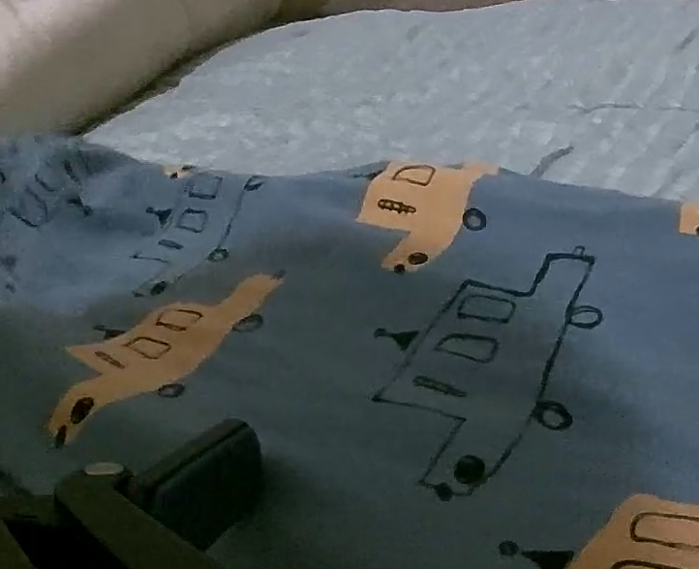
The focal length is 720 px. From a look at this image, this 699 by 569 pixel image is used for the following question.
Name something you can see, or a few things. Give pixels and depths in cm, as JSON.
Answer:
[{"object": "rolled cream duvet", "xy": [32, 30], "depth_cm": 56.5}]

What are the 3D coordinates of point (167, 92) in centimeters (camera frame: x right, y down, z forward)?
(-18.2, -18.1, 67.0)

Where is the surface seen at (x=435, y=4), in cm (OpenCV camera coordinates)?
(11.8, -41.8, 102.0)

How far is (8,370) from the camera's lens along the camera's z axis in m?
0.215

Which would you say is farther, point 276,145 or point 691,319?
point 276,145

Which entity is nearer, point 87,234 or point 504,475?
point 504,475

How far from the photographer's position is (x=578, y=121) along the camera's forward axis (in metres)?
0.368

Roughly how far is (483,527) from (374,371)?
0.066m

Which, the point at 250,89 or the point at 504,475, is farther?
the point at 250,89

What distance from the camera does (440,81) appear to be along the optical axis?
487 millimetres

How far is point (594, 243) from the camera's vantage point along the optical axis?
219mm

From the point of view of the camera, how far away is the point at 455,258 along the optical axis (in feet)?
0.773

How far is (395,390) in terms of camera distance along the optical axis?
7.51 inches

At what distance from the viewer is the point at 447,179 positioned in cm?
27.3

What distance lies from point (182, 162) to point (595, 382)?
0.355m

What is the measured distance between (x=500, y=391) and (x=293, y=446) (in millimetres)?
54

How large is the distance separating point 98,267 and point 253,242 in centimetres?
7.1

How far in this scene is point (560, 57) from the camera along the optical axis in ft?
1.554
